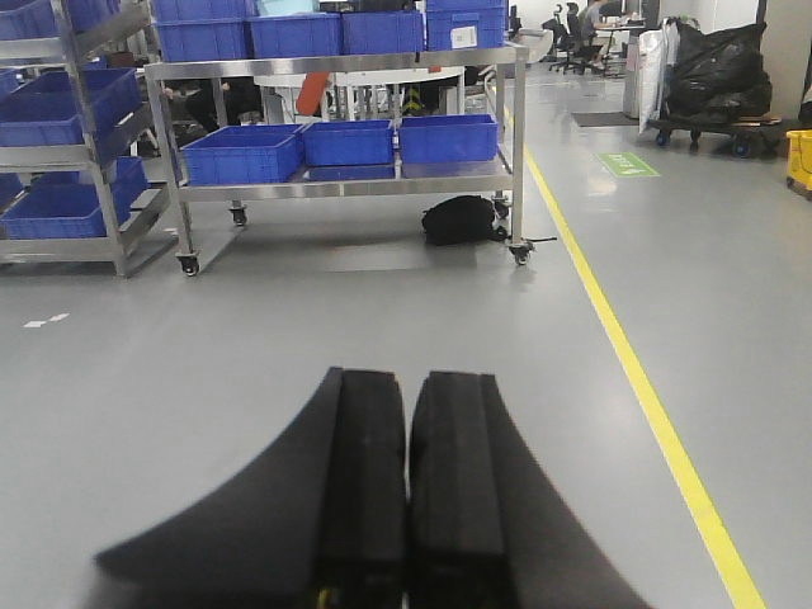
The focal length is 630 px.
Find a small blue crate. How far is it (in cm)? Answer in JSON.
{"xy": [255, 152], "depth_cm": 259.8}
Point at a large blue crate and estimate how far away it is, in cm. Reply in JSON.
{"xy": [353, 142], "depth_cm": 289.0}
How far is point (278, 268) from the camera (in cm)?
274.2
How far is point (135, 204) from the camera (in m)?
3.04
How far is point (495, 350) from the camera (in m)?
2.01
